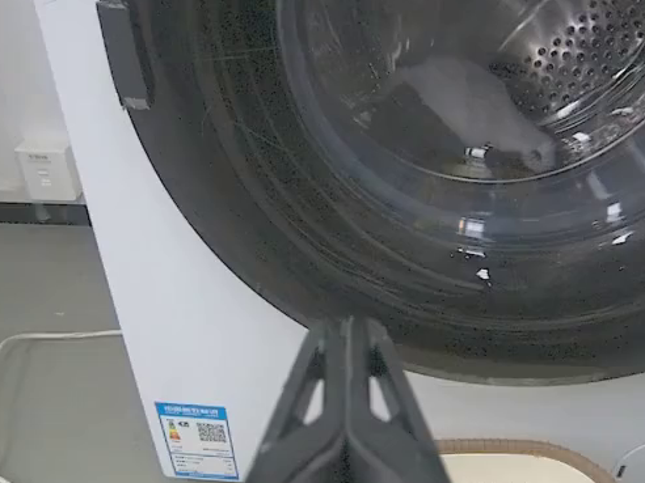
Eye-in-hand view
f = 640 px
<question>Give me the range from the camera to the spot at (458, 42). (in m) Round it. Reply in plain English.</question>
<answer>From the lens, the spot at (458, 42) is about 0.45 m away.</answer>
<question>The spot at (633, 156) is how far from the camera, in m? Round it. Reply in plain English.</question>
<answer>Measured from the camera, the spot at (633, 156) is 0.45 m away.</answer>
<question>How far does the spot at (429, 207) lie from the point of view of this shot, in m? Round it. Reply in plain English.</question>
<answer>By my estimate, the spot at (429, 207) is 0.49 m from the camera.</answer>
<question>What's the camera's distance to the spot at (430, 337), in m? Round it. Reply in plain English.</question>
<answer>The camera sees the spot at (430, 337) at a depth of 0.47 m.</answer>
<question>How far off is the spot at (521, 187) from whoever took this picture, in m? Round it. Reply in plain English.</question>
<answer>From the viewpoint of this photo, the spot at (521, 187) is 0.48 m away.</answer>
<question>So how far away from us is the spot at (383, 211) in this picture, in m? Round it. Reply in plain English.</question>
<answer>The distance between the lens and the spot at (383, 211) is 0.47 m.</answer>
<question>If I drew a straight line from the spot at (633, 156) to the spot at (521, 187), how long would it be, in m? Round it. Reply in plain English.</question>
<answer>The Euclidean distance from the spot at (633, 156) to the spot at (521, 187) measures 0.08 m.</answer>
